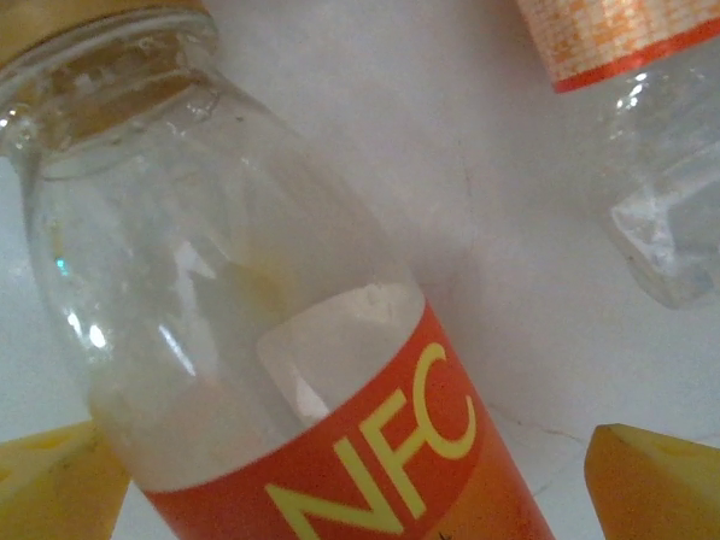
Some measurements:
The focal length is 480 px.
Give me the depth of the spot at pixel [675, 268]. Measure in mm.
Somewhere near 86 mm.
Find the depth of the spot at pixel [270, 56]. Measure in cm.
About 9.8 cm.
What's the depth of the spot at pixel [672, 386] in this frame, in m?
It's 0.138 m away.
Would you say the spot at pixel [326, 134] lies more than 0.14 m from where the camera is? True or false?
False.
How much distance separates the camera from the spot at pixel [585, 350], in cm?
The spot at pixel [585, 350] sits about 13.0 cm away.
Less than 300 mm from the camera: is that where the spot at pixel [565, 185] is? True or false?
True.
